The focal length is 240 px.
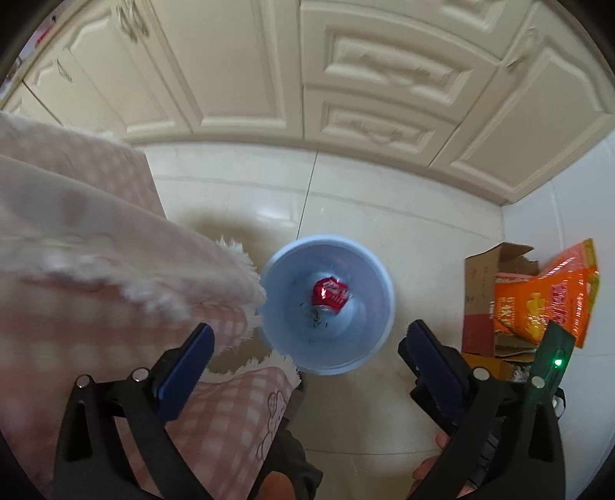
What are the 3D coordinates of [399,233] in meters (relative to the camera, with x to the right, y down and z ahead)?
(0.287, -0.076, 0.714)

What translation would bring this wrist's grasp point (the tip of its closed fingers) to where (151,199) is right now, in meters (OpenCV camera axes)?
(-0.224, -0.116, 0.144)

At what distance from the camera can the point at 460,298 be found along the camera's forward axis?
2.196 feet

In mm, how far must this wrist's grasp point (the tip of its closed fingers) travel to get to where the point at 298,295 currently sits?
502

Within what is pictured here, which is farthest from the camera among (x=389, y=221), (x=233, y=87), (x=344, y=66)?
(x=389, y=221)

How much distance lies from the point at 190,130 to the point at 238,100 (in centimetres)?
27.1

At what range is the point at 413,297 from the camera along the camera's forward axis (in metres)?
0.67

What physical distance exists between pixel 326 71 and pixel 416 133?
296 mm

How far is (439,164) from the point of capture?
25.01 inches

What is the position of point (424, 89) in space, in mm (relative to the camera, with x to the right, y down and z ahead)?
(259, -377, 388)

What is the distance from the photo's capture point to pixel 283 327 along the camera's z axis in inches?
22.80

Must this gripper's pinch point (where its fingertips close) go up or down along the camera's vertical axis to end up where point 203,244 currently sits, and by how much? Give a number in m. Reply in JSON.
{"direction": "up", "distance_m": 0.047}

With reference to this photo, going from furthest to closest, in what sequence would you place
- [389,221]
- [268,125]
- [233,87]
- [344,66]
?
[389,221] → [268,125] → [233,87] → [344,66]

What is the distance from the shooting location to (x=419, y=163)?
2.186 feet

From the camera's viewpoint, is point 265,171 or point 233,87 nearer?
point 233,87

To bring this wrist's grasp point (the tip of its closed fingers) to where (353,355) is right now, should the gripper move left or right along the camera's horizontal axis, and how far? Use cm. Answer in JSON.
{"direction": "right", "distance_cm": 8.7}

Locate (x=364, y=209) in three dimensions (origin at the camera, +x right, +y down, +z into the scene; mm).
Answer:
(176, -152, 730)

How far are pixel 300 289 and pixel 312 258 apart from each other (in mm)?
136

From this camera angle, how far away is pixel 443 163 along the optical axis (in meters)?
0.62

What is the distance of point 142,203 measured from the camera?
0.25 m

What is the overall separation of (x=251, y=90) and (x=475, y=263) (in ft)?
2.73

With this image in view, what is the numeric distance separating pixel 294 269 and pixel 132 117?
0.84 meters

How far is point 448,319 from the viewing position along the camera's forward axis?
65.6 centimetres

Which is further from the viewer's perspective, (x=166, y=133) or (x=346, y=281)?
(x=166, y=133)

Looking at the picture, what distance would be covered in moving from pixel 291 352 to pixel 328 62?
626mm

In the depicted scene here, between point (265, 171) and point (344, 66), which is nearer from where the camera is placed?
point (344, 66)

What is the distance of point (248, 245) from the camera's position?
706 mm
